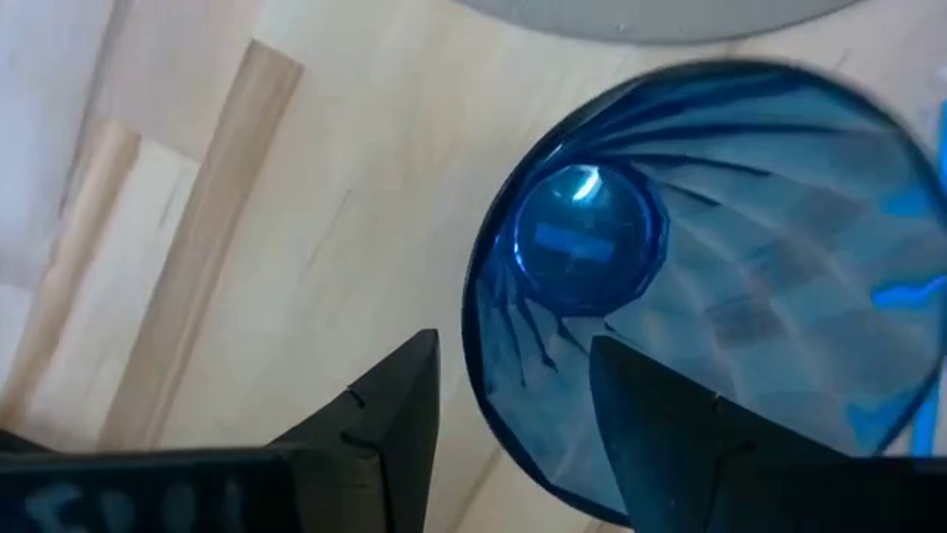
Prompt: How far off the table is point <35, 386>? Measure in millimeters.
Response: approximately 0 millimetres

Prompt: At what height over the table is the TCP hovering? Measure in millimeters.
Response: approximately 89 millimetres

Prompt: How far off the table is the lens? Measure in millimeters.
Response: approximately 192 millimetres

